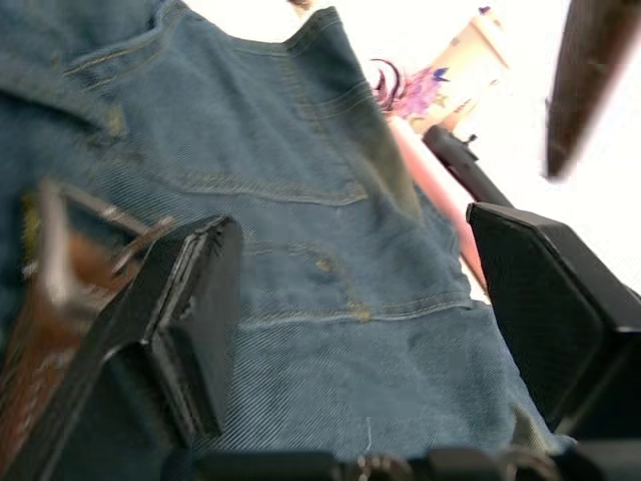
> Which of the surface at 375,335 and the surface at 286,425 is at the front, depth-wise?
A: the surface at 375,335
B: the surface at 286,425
B
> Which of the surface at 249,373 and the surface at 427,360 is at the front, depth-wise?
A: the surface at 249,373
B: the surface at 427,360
A
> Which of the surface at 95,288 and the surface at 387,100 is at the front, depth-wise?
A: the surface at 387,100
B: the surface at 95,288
B
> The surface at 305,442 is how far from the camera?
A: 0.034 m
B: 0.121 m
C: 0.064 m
B
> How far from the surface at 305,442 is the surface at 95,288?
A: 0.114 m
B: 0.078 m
B
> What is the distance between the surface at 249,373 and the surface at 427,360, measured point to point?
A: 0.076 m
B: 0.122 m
B
